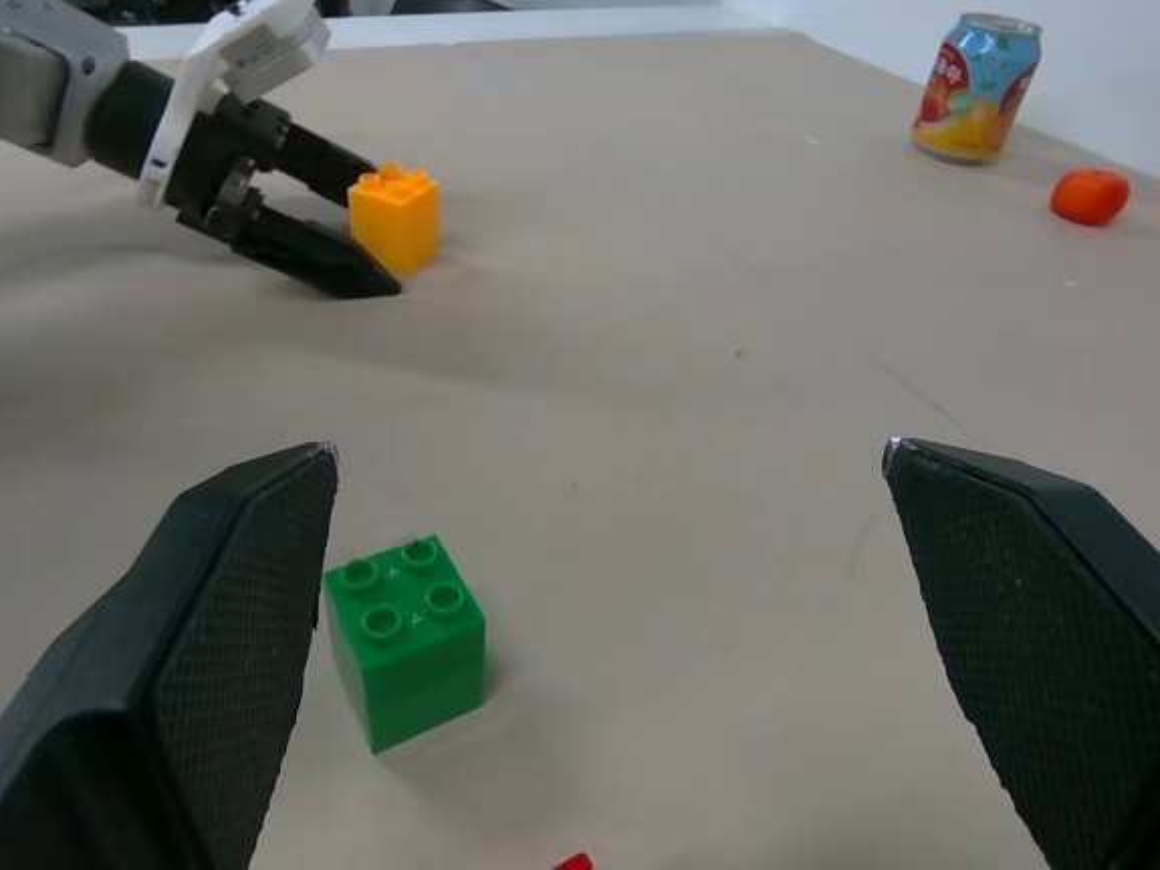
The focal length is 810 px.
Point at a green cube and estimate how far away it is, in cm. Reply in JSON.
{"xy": [408, 640], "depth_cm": 17.8}
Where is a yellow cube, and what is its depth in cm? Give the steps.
Pixel: (394, 219)
Edges: (394, 164), (394, 275)
Size in pixels = 275 − 164 = 111 px
Physical size ≈ 5.0 cm
Depth = focal length × physical size ÷ size in pixels = 810 × 5.0 ÷ 111 = 36.5 cm
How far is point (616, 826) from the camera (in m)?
0.181
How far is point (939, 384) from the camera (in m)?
0.333
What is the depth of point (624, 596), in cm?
23.4
